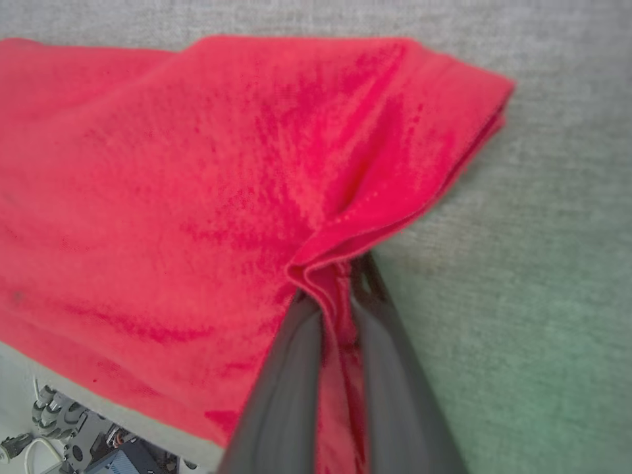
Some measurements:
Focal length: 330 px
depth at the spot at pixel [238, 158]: 3.7 inches
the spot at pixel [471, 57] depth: 2.8 inches
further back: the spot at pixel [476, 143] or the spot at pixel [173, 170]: the spot at pixel [173, 170]
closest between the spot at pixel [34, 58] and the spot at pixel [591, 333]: the spot at pixel [591, 333]
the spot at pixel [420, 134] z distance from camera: 2.8 inches
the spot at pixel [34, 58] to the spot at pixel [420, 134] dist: 5.7 inches
